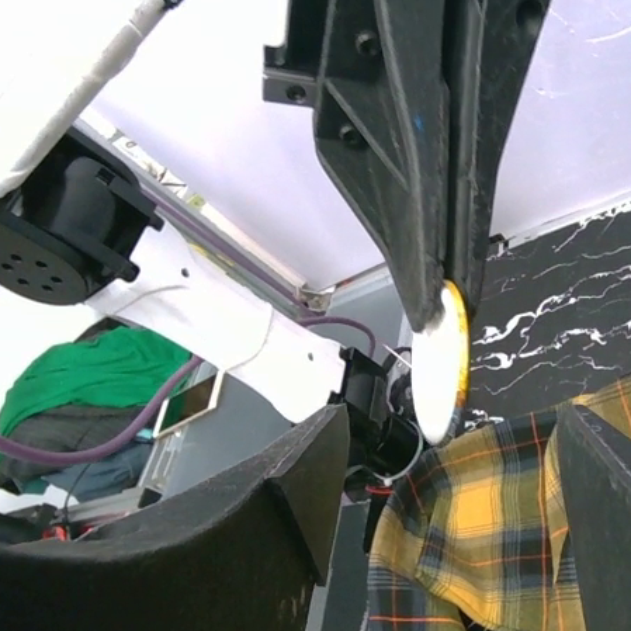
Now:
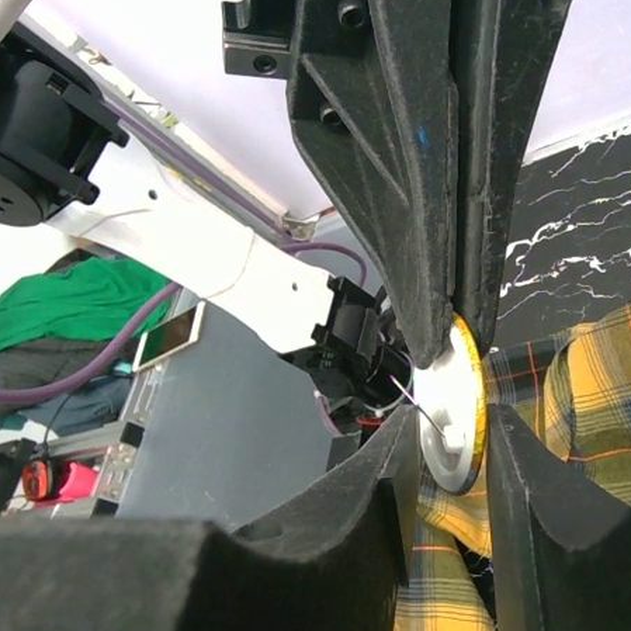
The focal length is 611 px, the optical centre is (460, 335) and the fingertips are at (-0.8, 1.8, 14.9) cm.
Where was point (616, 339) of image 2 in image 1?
[609, 413]
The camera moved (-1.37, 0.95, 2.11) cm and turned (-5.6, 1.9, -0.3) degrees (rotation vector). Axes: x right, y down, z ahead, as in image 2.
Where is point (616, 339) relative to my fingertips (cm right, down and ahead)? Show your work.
Same point in image 1: (609, 413)
Lens distortion: small
Corrected for the turn = (609, 413) rotated by (5.6, -1.9, 0.3) degrees = (586, 353)
Shift in x = 586 - 616 = -30 px
Pixels from centre = 586 - 460 = 126 px
Depth = (focal length * move right - pixels from centre * move ahead) / shift = (611 * (-1.37) - 126 * 2.11) / (-30) = (-837.07 - 265.86) / (-30) = -1102.93 / (-30) = 36.8 cm
Right of the camera = (x - centre x) * depth / focal length = (616 - 460) * 36.8 / 611 = 9.4 cm
Down from the camera = (y - centre y) * depth / focal length = (339 - 335) * 36.8 / 611 = 0.2 cm
From the fingertips = (right, down, depth) - fingertips = (9.4, 0.2, 36.8) - (-0.8, 1.8, 14.9) = (10.2, -1.6, 21.9) cm
Is that point where the fingertips would close? no
